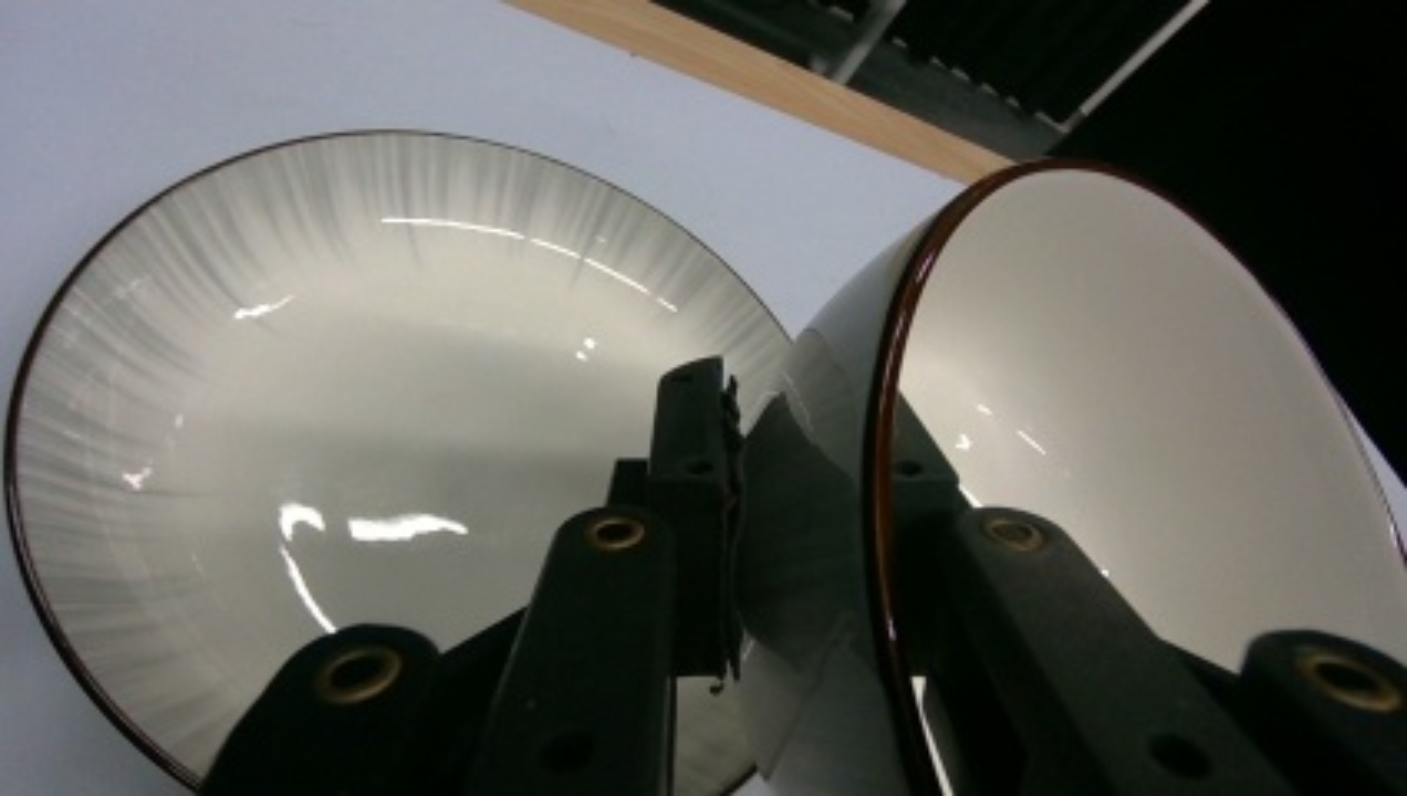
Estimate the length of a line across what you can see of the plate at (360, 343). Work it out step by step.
Actual span ≈ 16.7 cm
Edge pixels: (56, 644), (595, 176)
Span in pixels = √((595 - 56)² + (644 - 176)²) = 714 px
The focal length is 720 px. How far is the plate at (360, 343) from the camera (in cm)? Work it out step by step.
Depth = focal length · actual span / span in pixels = 720 · 16.7 / 714 = 16.8 cm
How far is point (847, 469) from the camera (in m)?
0.078
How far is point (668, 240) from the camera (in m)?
0.228
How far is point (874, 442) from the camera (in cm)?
7.7
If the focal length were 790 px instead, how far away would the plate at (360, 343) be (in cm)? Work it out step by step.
Depth = focal length · actual span / span in pixels = 790 · 16.7 / 714 = 18.5 cm
